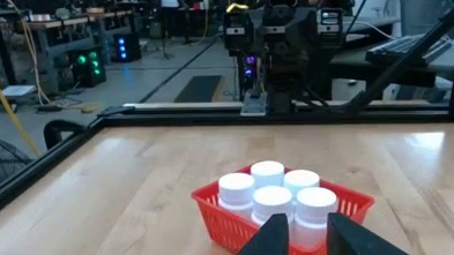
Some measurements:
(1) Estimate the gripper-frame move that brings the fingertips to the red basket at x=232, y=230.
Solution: Left by 0.046 meters / down by 0.128 meters / forward by 0.215 meters.
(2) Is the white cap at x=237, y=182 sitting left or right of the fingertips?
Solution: Left.
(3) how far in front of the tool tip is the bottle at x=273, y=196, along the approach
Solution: 0.214 meters.
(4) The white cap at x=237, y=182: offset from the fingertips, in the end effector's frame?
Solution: Left by 0.044 meters / down by 0.093 meters / forward by 0.246 meters.
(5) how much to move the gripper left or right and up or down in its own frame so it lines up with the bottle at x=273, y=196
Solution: Left by 0.008 meters / down by 0.093 meters.
